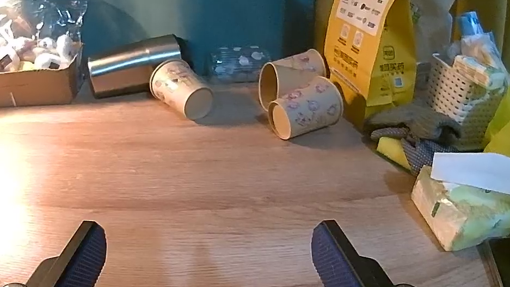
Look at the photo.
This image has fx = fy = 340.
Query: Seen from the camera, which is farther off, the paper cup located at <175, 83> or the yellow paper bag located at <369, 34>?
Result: That's the paper cup.
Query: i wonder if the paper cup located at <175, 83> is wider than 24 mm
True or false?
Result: true
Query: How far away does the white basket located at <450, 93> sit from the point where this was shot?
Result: Roughly 36.8 cm from the viewpoint.
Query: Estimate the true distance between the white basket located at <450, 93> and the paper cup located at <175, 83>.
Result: It's about 39.2 cm.
